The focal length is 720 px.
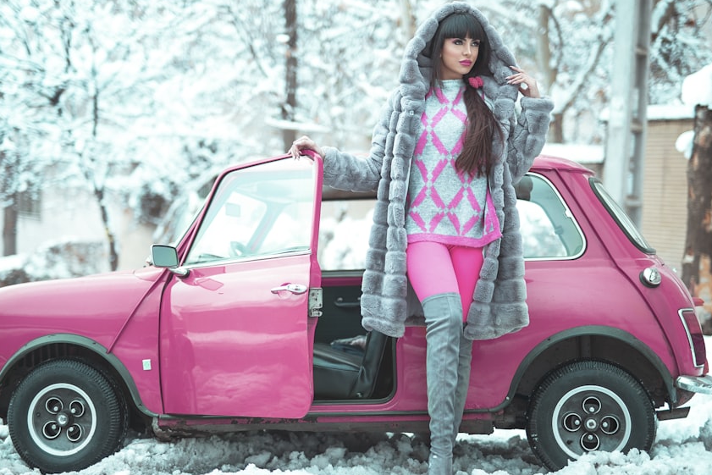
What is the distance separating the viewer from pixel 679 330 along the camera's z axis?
3606mm

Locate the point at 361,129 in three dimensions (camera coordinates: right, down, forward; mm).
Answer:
(101, -2190, 14580)

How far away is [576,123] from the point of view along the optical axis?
22.5 m

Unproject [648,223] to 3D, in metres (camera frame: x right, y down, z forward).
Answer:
(4.05, -0.20, 10.04)

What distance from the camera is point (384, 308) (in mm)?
3314

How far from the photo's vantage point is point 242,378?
3.55m

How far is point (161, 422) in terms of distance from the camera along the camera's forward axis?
3.72m

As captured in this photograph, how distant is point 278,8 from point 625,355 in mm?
9332

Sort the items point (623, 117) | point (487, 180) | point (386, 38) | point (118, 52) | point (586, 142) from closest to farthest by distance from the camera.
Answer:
point (487, 180) → point (623, 117) → point (118, 52) → point (386, 38) → point (586, 142)

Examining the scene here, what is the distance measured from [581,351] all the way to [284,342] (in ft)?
5.01

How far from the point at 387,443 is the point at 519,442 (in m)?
0.83

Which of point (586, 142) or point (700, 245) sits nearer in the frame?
point (700, 245)

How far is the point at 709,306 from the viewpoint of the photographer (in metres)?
8.12

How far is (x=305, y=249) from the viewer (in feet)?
12.0

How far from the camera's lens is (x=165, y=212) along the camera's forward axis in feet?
45.4

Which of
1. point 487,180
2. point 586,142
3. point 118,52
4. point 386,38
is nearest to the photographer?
point 487,180

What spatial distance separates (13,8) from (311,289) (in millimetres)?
8228

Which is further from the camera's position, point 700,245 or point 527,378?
point 700,245

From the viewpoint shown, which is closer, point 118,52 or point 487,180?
point 487,180

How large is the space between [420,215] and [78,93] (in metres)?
8.55

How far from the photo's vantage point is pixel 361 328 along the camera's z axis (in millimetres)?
4488

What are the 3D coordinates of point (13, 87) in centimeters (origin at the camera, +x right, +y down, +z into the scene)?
(-479, -210, 989)

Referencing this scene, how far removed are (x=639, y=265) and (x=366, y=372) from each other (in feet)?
4.97
